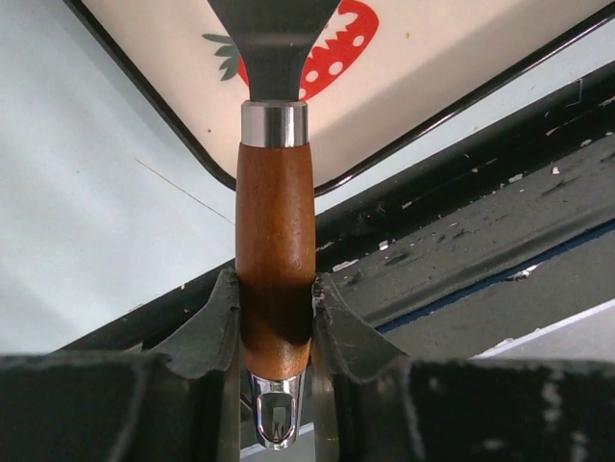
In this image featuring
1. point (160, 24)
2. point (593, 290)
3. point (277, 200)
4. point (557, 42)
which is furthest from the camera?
point (593, 290)

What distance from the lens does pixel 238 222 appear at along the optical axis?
11.7 cm

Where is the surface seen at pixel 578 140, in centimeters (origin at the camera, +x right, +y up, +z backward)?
(13.8, 4.6, -21.5)

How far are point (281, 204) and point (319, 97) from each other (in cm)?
9.1

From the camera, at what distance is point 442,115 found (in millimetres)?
194

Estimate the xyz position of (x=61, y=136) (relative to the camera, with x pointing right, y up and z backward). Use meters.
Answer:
(-0.112, 0.043, -0.183)

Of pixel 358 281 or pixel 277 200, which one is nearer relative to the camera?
pixel 277 200

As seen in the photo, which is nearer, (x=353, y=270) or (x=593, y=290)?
(x=353, y=270)

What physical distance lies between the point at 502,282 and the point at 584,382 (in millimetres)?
240

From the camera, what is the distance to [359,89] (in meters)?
0.18

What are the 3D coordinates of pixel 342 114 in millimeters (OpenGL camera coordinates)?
(16, 53, -189)

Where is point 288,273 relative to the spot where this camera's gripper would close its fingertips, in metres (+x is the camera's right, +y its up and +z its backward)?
(0.003, 0.007, 0.031)

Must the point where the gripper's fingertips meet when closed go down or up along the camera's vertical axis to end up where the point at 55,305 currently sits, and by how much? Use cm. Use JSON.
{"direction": "down", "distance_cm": 2.4}

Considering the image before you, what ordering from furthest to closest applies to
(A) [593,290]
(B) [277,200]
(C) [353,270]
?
(A) [593,290] > (C) [353,270] > (B) [277,200]

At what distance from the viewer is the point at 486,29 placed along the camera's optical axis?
0.18 metres

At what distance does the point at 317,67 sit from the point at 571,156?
0.14 metres

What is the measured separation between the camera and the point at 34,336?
24.5 cm

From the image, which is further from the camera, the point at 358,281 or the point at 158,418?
the point at 358,281

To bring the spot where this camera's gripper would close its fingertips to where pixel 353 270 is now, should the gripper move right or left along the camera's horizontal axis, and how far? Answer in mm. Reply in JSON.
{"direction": "right", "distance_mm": 35}

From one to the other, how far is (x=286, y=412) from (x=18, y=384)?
0.11 meters

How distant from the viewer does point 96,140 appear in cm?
18.5

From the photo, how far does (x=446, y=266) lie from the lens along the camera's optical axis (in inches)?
9.68

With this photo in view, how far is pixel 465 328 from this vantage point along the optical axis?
0.892 ft

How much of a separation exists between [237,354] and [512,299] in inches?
9.14

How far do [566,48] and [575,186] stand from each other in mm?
74

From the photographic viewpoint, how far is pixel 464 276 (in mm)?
251

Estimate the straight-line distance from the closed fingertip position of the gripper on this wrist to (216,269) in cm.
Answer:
9.5
